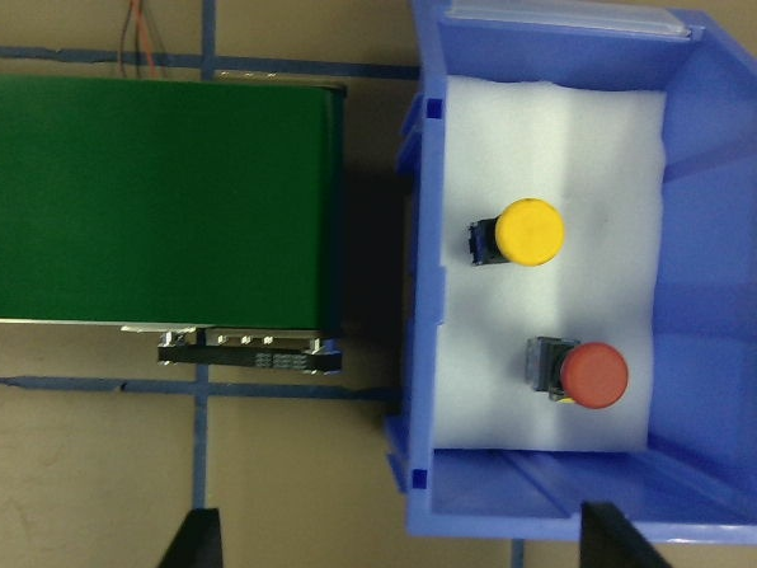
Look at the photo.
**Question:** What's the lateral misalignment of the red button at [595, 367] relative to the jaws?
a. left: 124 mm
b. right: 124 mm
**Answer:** b. right: 124 mm

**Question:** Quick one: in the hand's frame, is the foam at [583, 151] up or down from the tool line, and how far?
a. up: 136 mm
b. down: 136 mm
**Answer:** a. up: 136 mm

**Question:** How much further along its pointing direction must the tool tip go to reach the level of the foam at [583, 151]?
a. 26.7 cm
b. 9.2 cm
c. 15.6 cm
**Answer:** a. 26.7 cm

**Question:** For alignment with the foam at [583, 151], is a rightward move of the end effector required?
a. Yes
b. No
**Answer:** a. Yes

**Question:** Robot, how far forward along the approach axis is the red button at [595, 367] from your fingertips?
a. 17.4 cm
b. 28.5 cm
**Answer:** a. 17.4 cm

